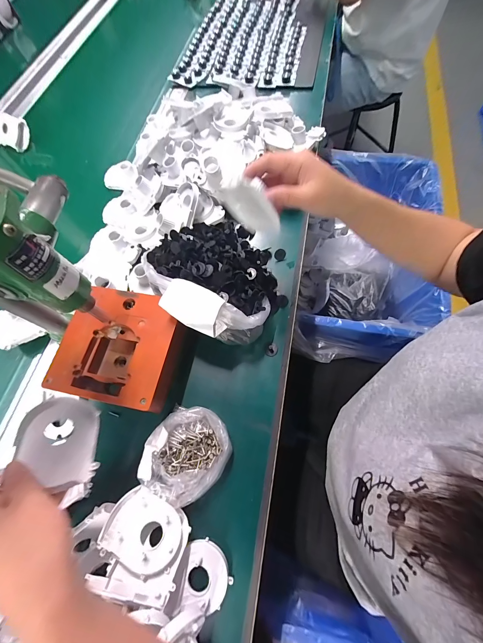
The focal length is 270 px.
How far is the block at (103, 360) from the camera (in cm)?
37.5
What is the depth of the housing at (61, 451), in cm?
26.1
